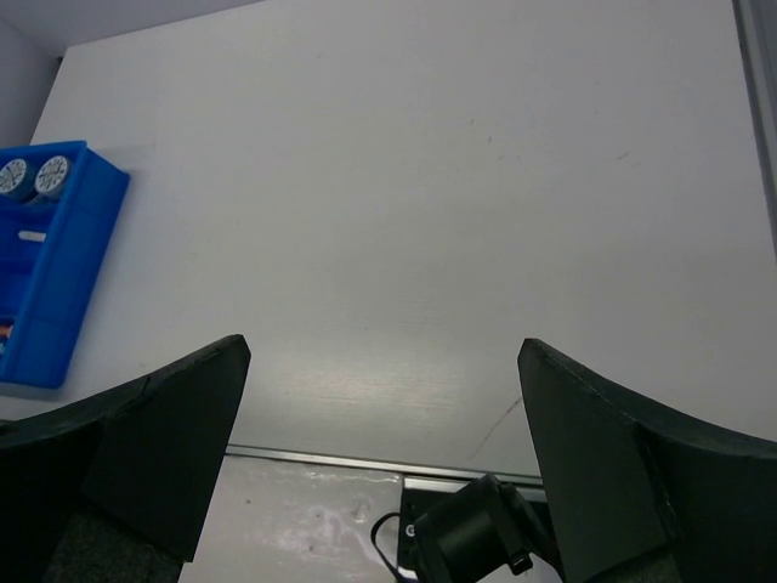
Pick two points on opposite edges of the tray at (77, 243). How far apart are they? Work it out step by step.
Physical size ≈ 33.7 cm
Edge pixels: (64, 142), (64, 379)
Size in pixels = 379 - 142 = 237 px
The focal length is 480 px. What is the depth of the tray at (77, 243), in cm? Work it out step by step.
Distance from the camera = focal length · physical size / size in pixels = 480 · 33.7 / 237 = 68.3 cm
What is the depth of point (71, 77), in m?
0.88
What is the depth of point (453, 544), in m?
0.31
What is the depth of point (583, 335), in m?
0.46
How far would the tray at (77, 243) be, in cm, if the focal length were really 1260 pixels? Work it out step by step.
Distance from the camera = focal length · physical size / size in pixels = 1260 · 33.7 / 237 = 179.2 cm
